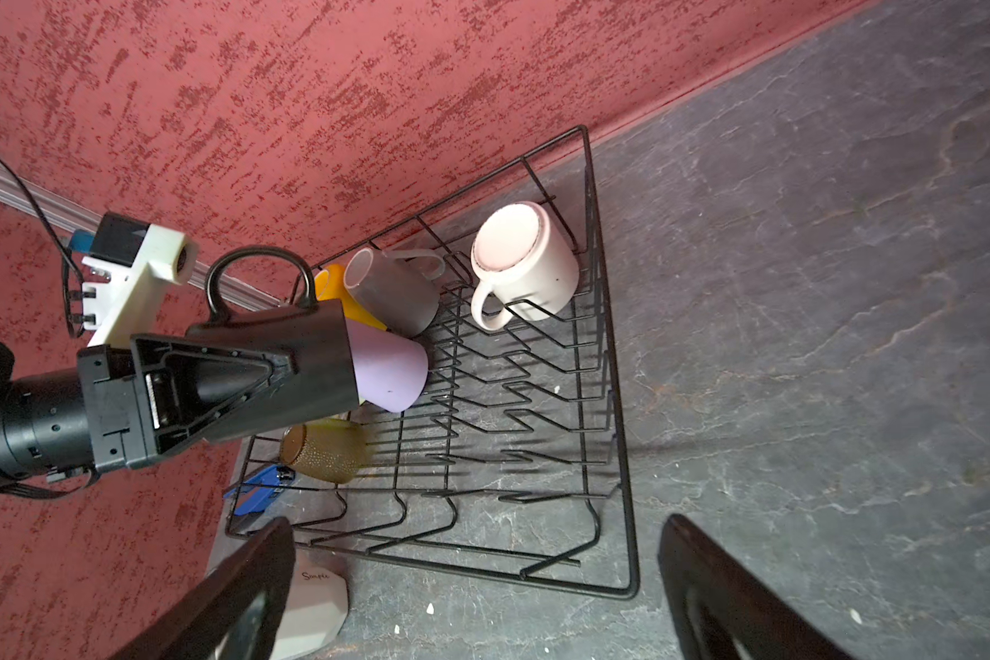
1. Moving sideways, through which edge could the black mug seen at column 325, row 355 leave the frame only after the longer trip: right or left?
Right.
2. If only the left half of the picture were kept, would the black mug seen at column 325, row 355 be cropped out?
No.
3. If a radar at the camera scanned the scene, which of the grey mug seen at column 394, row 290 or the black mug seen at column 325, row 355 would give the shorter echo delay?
The black mug.
